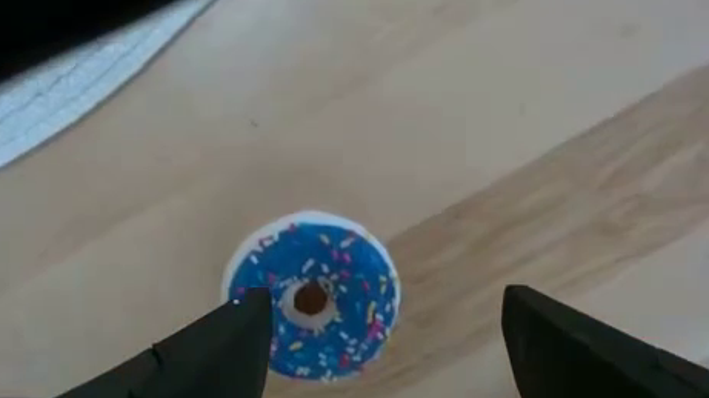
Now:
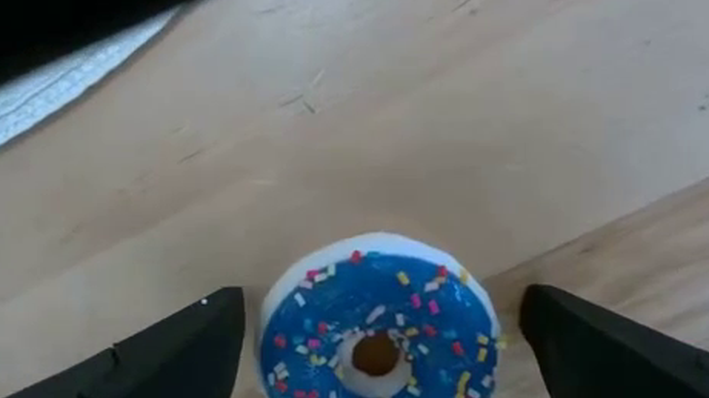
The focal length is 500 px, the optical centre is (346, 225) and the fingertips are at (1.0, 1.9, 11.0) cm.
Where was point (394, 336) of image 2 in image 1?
[323, 283]
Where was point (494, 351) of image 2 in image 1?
[392, 287]
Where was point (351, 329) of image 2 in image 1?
[291, 278]
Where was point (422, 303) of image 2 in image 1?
[339, 256]
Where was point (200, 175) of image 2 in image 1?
[174, 175]
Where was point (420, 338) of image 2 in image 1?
[340, 281]
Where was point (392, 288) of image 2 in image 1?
[318, 246]
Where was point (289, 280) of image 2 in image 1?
[246, 246]
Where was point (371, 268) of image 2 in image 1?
[303, 233]
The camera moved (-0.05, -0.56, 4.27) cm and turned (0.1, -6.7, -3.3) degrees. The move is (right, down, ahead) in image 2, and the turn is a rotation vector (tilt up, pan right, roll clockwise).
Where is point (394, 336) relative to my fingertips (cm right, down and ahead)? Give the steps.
In image 1: (323, 283)
Lens distortion: small
Corrected for the turn = (323, 283) rotated by (-0.1, 6.7, 3.3) degrees = (378, 284)
Shift in y = 284 - 336 = -52 px
Pixels from centre = 284 - 225 = 59 px
Depth = (focal length * move down - pixels from centre * move ahead) / shift = (500 * (-0.56) - 59 * 4.27) / (-52) = (-280 - 251.93) / (-52) = -531.93 / (-52) = 10.2 cm
Right of the camera = (x - centre x) * depth / focal length = (394 - 346) * 10.2 / 500 = 1.0 cm
Down from the camera = (y - centre y) * depth / focal length = (336 - 225) * 10.2 / 500 = 2.3 cm
Offset = (right, down, depth) - fingertips = (1.0, 2.3, 10.2) - (1.0, 1.9, 11.0) = (0.0, 0.4, -0.8) cm
Would closing now pinch that exact spot? yes
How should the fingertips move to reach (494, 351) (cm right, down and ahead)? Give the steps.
In image 1: (392, 287)
Lens distortion: small
Corrected for the turn = (392, 287) rotated by (-0.1, 6.7, 3.3) degrees = (448, 293)
Shift in y = 293 - 351 = -58 px
Pixels from centre = 293 - 225 = 68 px
Depth = (focal length * move down - pixels from centre * move ahead) / shift = (500 * (-0.56) - 68 * 4.27) / (-58) = (-280 - 290.36) / (-58) = -570.36 / (-58) = 9.8 cm
Right of the camera = (x - centre x) * depth / focal length = (494 - 346) * 9.8 / 500 = 2.9 cm
Down from the camera = (y - centre y) * depth / focal length = (351 - 225) * 9.8 / 500 = 2.5 cm
Offset = (right, down, depth) - fingertips = (2.9, 2.5, 9.8) - (1.0, 1.9, 11.0) = (1.9, 0.6, -1.2) cm
Would closing now pinch that exact spot? yes
